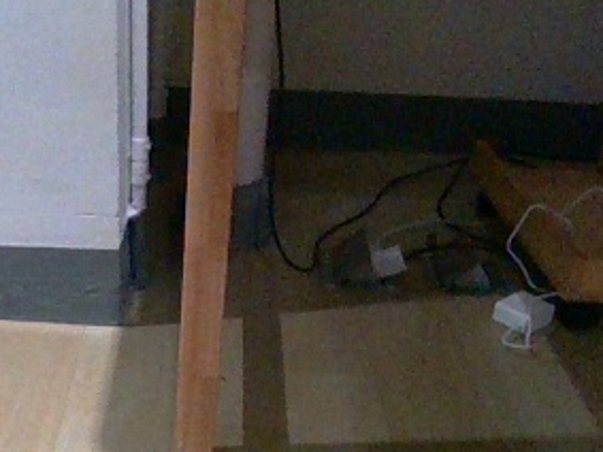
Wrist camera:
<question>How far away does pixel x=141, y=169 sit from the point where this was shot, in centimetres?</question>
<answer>98.7 centimetres</answer>
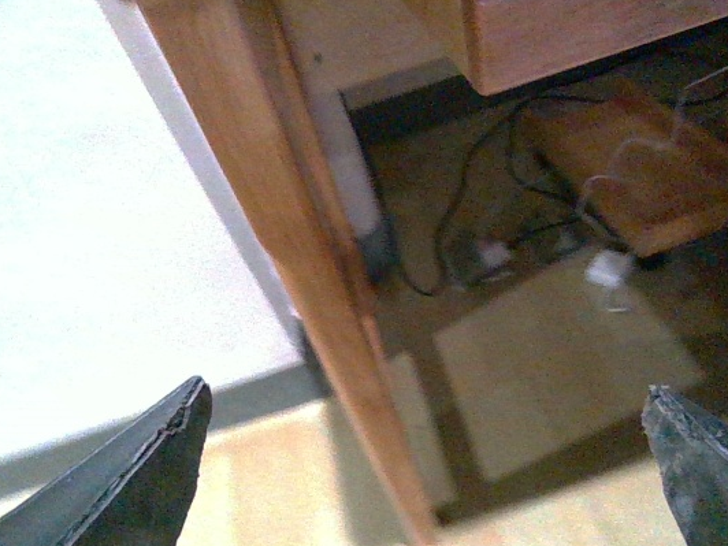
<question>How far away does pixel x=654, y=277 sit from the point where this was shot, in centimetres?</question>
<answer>93.3 centimetres</answer>
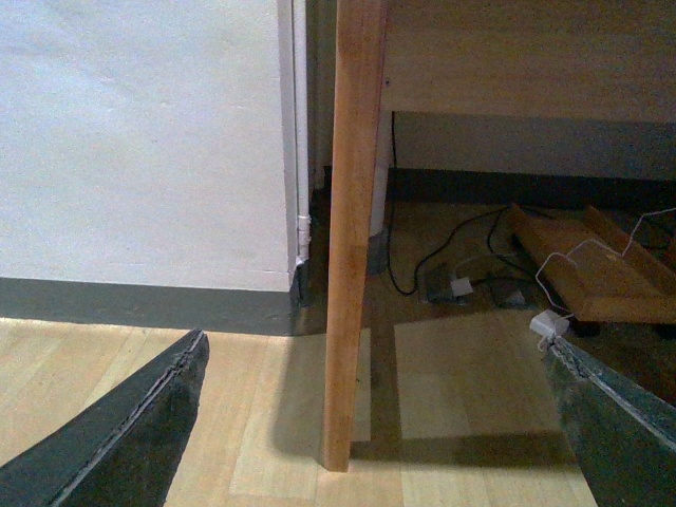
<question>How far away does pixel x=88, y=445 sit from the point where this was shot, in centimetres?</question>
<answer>6.5 centimetres</answer>
